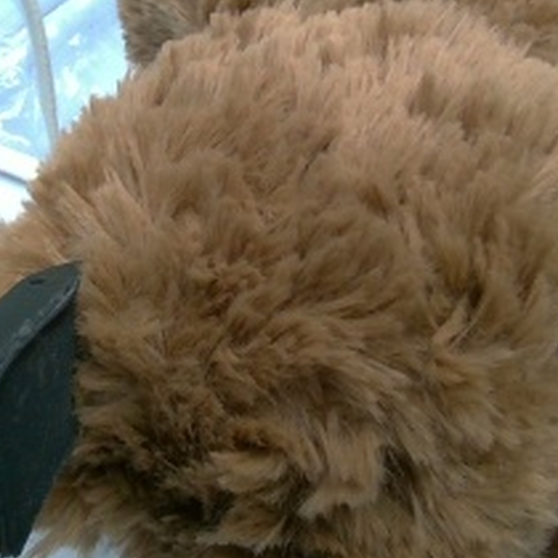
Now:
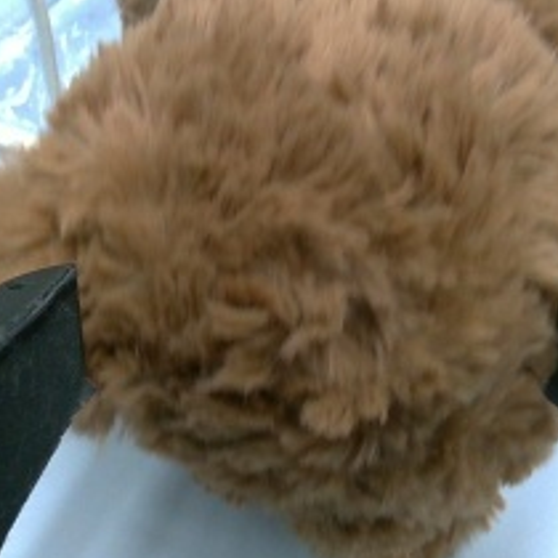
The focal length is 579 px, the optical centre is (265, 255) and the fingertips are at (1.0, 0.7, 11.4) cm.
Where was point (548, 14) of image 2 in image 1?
out of view
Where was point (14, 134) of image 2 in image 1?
[4, 154]
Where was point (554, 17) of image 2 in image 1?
out of view
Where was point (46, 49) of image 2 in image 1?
[41, 65]
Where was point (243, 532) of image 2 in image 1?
out of view
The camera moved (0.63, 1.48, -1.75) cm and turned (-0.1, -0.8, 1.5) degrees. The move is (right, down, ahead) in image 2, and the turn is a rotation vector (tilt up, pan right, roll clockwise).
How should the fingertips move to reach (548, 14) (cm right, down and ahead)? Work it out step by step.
Same point in image 1: out of view, so can't triangulate
Depth by eye: about 11.9 cm
Right of the camera = (x - centre x) * depth / focal length = (548 - 265) * 11.9 / 579 = 5.8 cm
Down from the camera = (y - centre y) * depth / focal length = (14 - 255) * 11.9 / 579 = -5.0 cm
From the fingertips = (right, down, depth) - fingertips = (5.8, -5.0, 11.9) - (1.0, 0.7, 11.4) = (4.8, -5.7, 0.5) cm
Between the fingers? no
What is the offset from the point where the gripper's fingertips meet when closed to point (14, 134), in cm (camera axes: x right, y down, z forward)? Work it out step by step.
Same point in image 1: (4, 154)
Lens distortion: small
Corrected for the turn = (4, 154) rotated by (0.1, 0.8, -1.5) degrees = (11, 160)
Parallax in y = 160 - 134 = 26 px
Pixels from centre = 160 - 255 = -95 px
Depth = (focal length * move down - pixels from centre * move ahead) / parallax = (579 * 1.48 - (-95) * (-1.75)) / 26 = (856.92 - 166.25) / 26 = 690.67 / 26 = 26.6 cm
Right of the camera = (x - centre x) * depth / focal length = (14 - 265) * 26.6 / 579 = -11.5 cm
Down from the camera = (y - centre y) * depth / focal length = (134 - 255) * 26.6 / 579 = -5.6 cm
From the fingertips = (right, down, depth) - fingertips = (-11.5, -5.6, 26.6) - (1.0, 0.7, 11.4) = (-12.5, -6.3, 15.2) cm
Between the fingers? no
